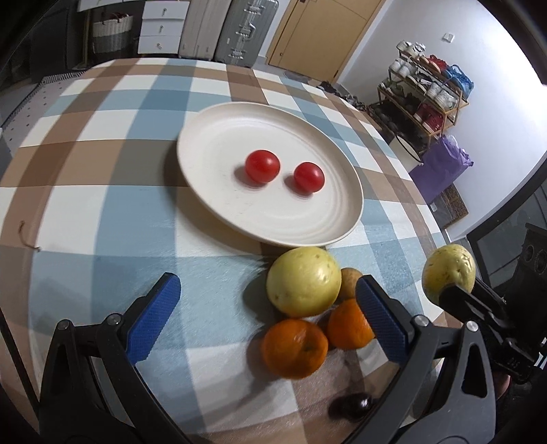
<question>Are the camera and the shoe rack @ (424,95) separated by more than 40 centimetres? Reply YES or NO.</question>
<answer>YES</answer>
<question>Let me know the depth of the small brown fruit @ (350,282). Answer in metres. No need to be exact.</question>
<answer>Around 0.15 metres</answer>
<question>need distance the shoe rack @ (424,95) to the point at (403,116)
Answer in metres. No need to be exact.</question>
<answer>Around 0.32 metres</answer>
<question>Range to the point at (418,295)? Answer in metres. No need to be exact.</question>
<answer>Around 0.20 metres</answer>
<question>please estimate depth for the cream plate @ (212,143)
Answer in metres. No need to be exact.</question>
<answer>Around 0.20 metres</answer>
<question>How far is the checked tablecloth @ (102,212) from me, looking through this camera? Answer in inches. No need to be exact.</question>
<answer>Around 5 inches</answer>
